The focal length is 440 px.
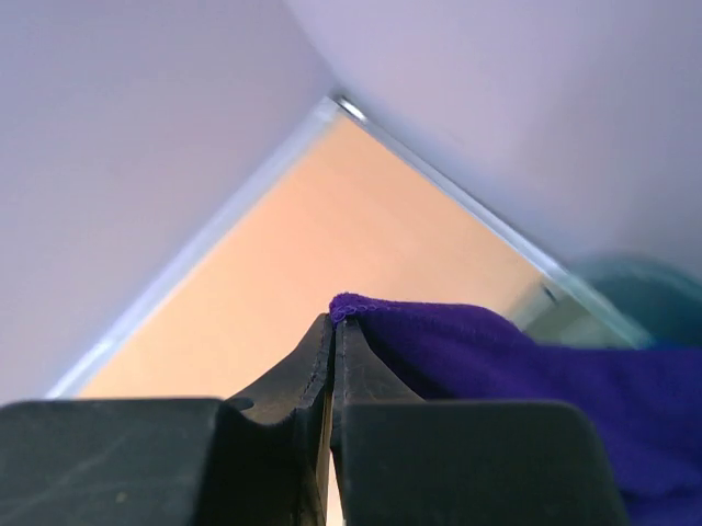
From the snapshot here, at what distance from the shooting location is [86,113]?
0.459m

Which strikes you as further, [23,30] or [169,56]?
[169,56]

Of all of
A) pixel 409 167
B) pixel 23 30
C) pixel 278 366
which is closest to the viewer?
pixel 278 366

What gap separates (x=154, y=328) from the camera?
2.173 feet

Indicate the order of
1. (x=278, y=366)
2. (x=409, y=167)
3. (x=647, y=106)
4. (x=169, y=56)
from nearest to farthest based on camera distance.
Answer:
(x=278, y=366) < (x=647, y=106) < (x=169, y=56) < (x=409, y=167)

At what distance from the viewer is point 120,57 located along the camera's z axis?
442mm

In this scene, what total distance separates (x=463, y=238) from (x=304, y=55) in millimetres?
315

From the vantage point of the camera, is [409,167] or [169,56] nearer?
[169,56]

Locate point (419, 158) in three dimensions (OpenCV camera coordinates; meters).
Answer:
(0.086, -0.139, 0.560)

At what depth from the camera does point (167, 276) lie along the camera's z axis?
0.675m

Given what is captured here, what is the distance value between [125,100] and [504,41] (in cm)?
40.7

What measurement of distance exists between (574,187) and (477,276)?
0.572ft

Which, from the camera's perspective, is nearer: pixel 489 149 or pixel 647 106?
pixel 647 106

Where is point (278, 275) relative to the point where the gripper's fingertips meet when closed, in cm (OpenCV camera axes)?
(-9.8, -0.6, 44.9)

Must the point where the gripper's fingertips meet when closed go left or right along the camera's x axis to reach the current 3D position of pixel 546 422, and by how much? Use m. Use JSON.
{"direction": "right", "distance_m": 0.020}

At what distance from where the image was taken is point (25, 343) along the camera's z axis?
24.17 inches

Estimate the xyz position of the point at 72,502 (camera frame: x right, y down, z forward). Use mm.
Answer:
(-19, 16, 29)

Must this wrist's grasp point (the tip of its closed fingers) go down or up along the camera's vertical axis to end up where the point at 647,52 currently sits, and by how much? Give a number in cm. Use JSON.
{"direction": "up", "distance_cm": 11.4}

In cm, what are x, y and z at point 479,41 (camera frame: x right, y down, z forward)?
(8.1, -14.4, 27.5)

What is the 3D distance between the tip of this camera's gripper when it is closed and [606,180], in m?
0.234

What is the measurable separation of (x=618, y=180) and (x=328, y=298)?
0.357 metres

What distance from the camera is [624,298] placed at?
376mm

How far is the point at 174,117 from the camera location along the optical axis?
0.520 meters

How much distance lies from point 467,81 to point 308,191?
1.095 ft

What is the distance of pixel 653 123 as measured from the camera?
216 millimetres

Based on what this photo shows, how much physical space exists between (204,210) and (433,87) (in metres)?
0.400

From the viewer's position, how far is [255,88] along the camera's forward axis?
555mm
